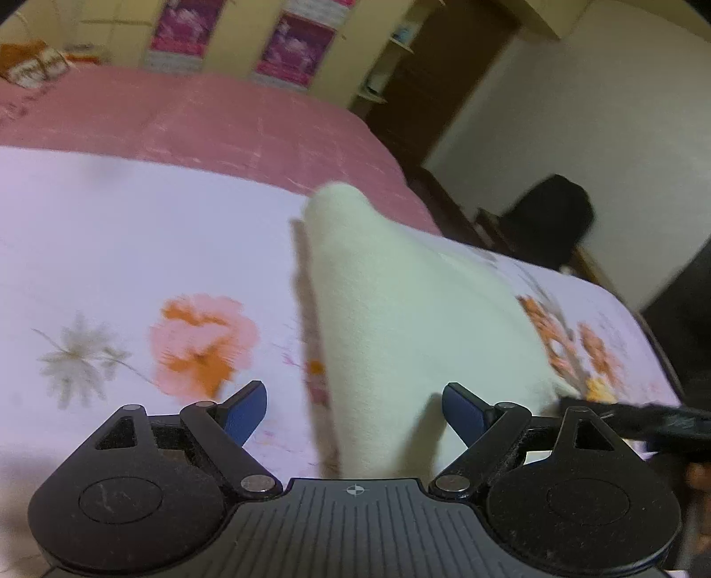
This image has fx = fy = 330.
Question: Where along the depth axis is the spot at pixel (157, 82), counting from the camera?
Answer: Roughly 41.2 in.

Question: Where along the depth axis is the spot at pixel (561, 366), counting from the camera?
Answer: Roughly 14.2 in.

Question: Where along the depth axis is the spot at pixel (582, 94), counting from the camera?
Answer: Roughly 70.6 in.

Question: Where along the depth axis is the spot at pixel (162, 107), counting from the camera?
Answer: Roughly 35.0 in.

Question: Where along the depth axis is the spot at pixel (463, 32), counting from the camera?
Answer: Roughly 81.9 in.

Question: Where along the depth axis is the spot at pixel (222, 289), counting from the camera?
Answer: Roughly 7.6 in.

